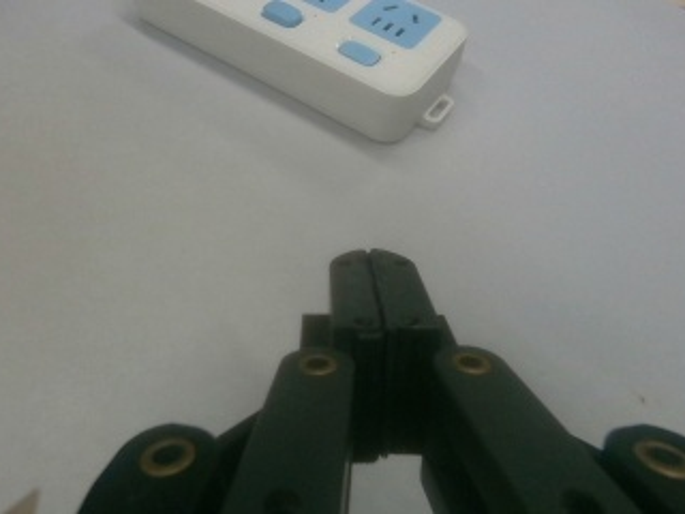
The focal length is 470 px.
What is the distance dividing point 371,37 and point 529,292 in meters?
0.130

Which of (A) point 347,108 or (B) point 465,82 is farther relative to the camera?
(B) point 465,82

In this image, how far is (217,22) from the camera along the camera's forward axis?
21.4 centimetres

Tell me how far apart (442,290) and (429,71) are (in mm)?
95

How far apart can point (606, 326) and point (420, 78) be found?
0.123m

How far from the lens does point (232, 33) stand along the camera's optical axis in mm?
214

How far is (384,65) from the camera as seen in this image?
200mm

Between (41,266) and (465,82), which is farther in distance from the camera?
(465,82)

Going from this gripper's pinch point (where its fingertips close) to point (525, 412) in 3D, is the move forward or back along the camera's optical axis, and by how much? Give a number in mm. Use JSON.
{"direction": "back", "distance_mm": 51}

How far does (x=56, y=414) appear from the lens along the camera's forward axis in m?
0.140

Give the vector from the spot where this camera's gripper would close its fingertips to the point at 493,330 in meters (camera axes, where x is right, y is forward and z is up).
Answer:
(0.050, 0.059, -0.021)

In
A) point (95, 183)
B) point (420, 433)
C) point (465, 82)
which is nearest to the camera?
point (420, 433)

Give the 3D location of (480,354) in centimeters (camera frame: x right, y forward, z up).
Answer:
(2.2, 7.5, -1.5)

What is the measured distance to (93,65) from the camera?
0.224 m

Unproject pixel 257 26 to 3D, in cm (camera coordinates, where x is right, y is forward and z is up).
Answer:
(-3.8, 20.6, 10.3)

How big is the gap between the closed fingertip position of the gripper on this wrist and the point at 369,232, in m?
0.078

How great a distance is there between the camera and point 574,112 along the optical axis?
0.793 feet

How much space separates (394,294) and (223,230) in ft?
0.355

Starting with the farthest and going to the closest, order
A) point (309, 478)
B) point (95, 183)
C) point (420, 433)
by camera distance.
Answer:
point (95, 183), point (420, 433), point (309, 478)

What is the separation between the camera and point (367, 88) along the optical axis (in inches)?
7.65

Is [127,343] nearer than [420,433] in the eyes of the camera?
No

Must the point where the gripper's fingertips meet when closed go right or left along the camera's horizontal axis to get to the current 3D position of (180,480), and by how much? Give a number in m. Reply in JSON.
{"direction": "left", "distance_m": 0.023}

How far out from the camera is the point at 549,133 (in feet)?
0.757

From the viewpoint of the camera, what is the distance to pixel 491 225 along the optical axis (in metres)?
0.197

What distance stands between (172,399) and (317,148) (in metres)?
0.121

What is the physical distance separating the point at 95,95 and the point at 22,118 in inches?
1.28

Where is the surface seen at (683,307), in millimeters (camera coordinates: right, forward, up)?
(134, 186, -20)
